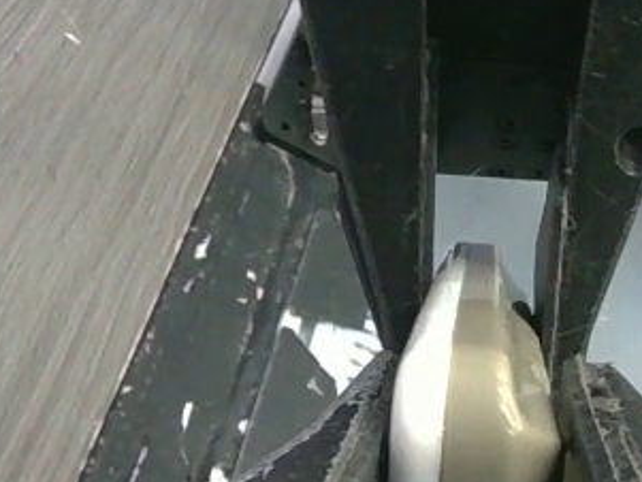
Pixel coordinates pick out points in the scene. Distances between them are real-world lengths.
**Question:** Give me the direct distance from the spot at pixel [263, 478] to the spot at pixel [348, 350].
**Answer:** 16.3 inches

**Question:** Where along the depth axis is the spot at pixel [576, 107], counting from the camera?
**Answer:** 6.3 inches

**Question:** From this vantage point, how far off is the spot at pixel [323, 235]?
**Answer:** 21.5 inches

